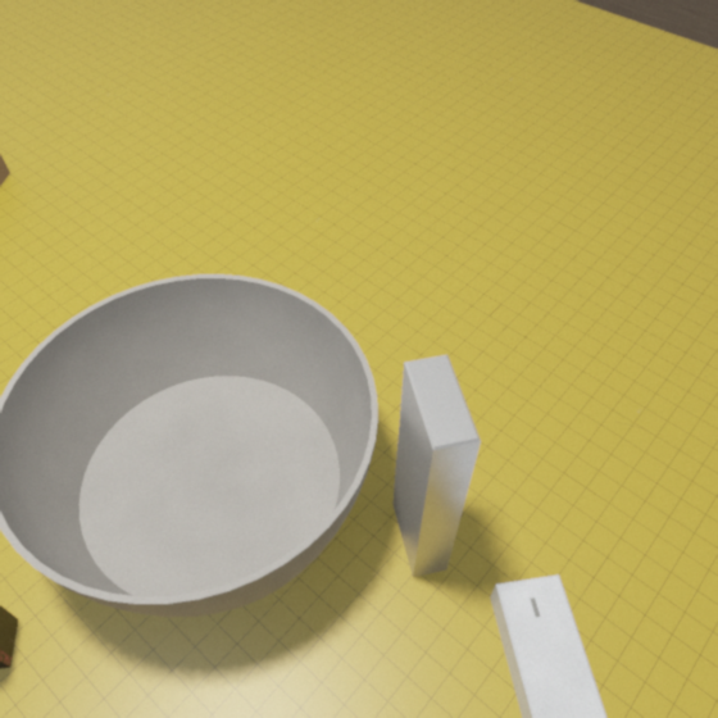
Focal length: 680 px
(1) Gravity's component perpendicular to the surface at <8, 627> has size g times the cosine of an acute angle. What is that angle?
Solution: About 90 deg
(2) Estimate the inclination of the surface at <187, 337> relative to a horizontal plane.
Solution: About 74 deg
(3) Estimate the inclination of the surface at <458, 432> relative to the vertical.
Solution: About 90 deg
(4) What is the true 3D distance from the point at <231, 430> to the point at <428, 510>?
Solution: About 0.13 m
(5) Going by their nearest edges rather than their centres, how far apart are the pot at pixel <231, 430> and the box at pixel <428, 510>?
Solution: About 0.01 m
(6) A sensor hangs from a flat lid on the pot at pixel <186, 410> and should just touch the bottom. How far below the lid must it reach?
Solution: About 0.06 m
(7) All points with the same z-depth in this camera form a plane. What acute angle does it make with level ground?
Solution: About 38 deg
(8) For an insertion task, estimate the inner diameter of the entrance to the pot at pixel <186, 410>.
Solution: About 0.15 m
